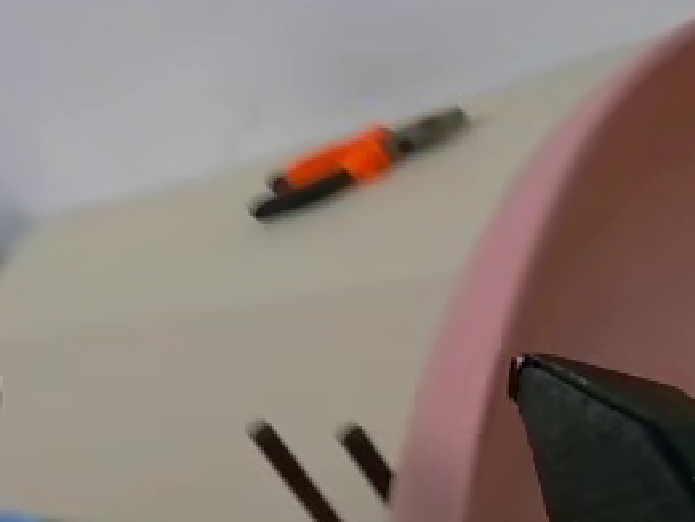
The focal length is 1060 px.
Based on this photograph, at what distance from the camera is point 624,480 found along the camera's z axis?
0.088 metres

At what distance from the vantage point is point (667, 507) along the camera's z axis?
8.2cm

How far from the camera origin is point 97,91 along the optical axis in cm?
79.2

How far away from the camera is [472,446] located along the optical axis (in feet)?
0.366

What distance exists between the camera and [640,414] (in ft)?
0.288

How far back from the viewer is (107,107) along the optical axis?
2.616 feet
